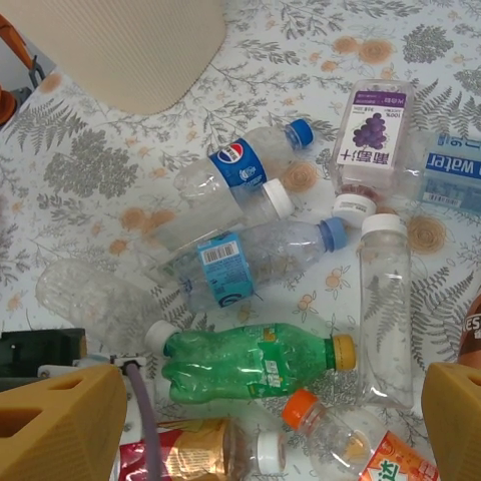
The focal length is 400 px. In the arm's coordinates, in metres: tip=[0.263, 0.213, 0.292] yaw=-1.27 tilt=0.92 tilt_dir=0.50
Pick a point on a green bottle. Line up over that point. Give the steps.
Green bottle: at (251, 363)
Going straight down, the gripper lands at: (354, 411)
Gap right in the image ~ -0.075 m
Gap up in the image ~ 0.037 m
Image right, in the arm's axes = (cos(yaw), sin(yaw)) = (cos(-1.27), sin(-1.27)) = (0.296, -0.955)
Image up, in the arm's axes = (-sin(yaw), cos(yaw)) = (0.955, 0.296)
Move = gap right * image right + gap up * image up = -0.075 * (0.296, -0.955) + 0.037 * (0.955, 0.296) = (0.013, 0.083) m
Goal = tip + move = (0.263, 0.213) + (0.013, 0.083) = (0.276, 0.296) m
Length of the move = sqrt(0.013**2 + 0.083**2) = 0.084 m
Lined up before moving (within 0.02 m)? 0.084 >= 0.02, so no
